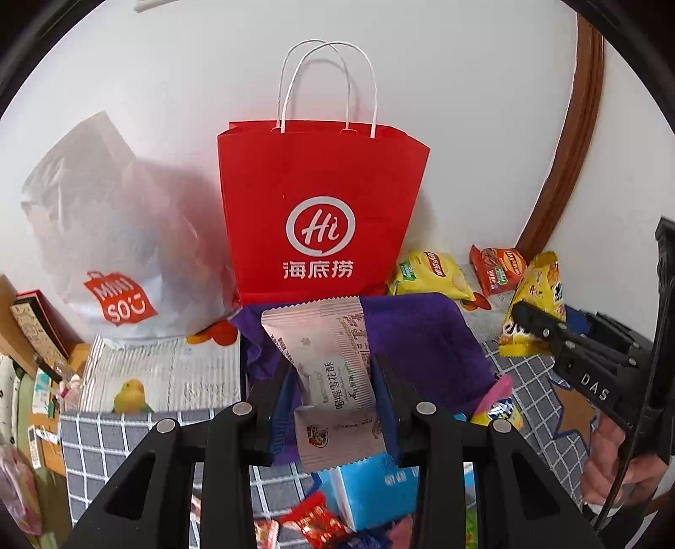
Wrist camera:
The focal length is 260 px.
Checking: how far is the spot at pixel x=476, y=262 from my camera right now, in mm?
520 millimeters

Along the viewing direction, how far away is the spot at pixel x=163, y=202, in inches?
9.6 inches

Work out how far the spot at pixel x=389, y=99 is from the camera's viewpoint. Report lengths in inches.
11.2 inches

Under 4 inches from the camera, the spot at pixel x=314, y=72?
no

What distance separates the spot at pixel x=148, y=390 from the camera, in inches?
10.6 inches

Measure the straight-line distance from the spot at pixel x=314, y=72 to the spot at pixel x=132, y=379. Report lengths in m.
0.482 meters

